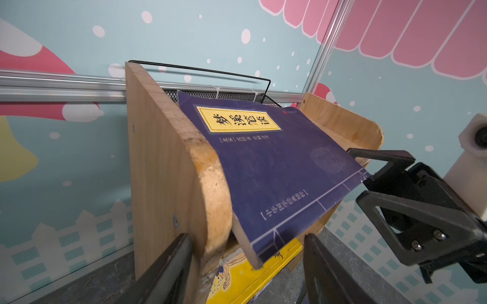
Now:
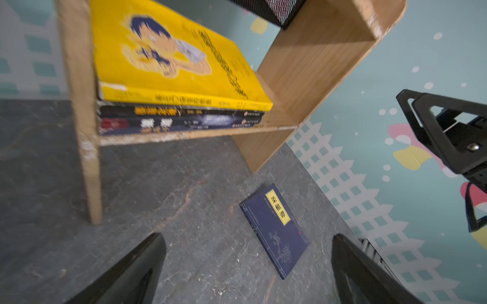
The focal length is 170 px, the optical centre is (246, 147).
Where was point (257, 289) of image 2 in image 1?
out of view
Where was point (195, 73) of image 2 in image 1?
[241, 263]
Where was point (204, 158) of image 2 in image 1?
hidden
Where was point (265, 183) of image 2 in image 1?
hidden
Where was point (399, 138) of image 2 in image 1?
hidden
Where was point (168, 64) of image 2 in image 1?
[222, 271]
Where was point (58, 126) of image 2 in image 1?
[120, 292]
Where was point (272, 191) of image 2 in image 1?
hidden
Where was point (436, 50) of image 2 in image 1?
[421, 119]
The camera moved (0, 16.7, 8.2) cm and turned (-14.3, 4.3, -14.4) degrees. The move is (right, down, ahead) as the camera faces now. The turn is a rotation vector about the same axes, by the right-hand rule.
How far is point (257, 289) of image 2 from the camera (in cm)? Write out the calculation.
In image 1: out of view, so can't triangulate
Depth by eye ≈ 35.0 cm
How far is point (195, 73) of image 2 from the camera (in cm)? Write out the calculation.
In image 1: (241, 263)
Lens distortion: small, but non-square pixels can throw off triangulation
Depth by eye ≈ 20.0 cm
